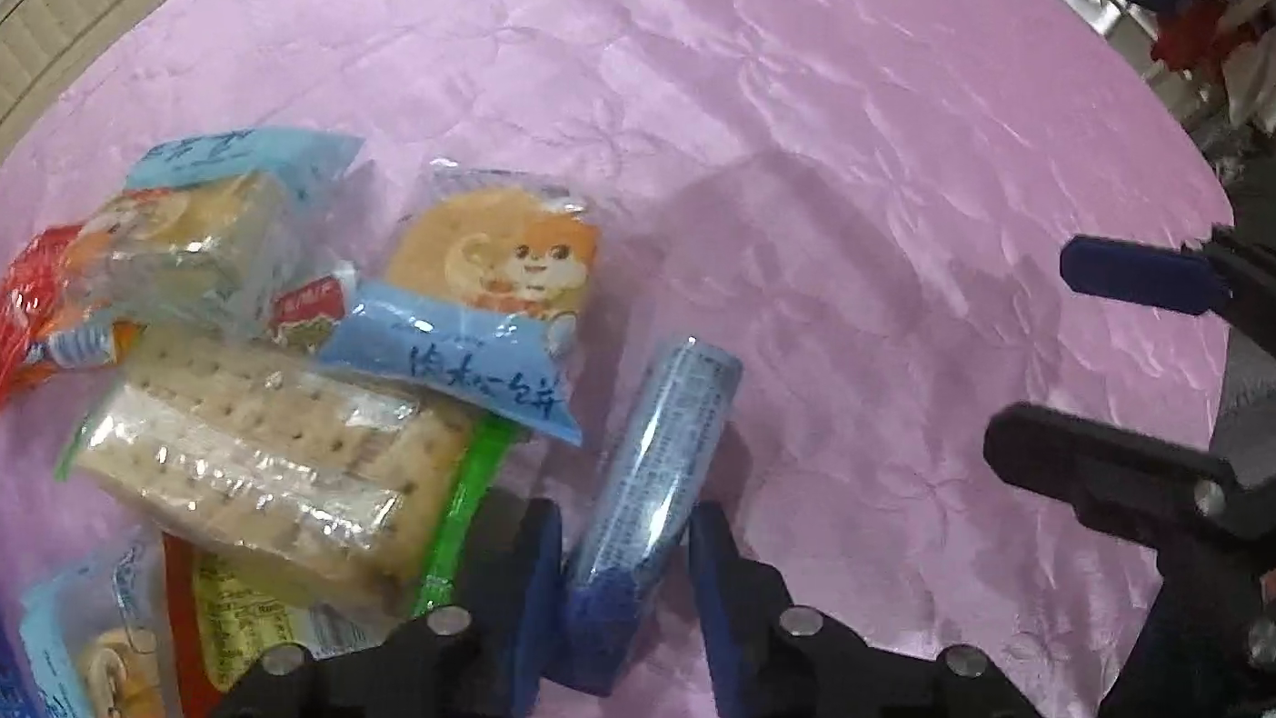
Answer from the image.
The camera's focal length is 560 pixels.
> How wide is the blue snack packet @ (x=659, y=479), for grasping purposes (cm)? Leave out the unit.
1.9
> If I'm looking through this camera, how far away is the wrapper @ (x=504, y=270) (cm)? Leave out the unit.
13.0
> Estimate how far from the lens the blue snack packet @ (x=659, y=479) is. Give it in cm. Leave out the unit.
11.2
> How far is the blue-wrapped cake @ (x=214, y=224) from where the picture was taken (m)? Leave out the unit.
0.121
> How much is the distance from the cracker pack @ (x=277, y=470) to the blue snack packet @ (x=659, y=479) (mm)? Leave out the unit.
91
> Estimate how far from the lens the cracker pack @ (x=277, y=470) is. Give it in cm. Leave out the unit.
11.4
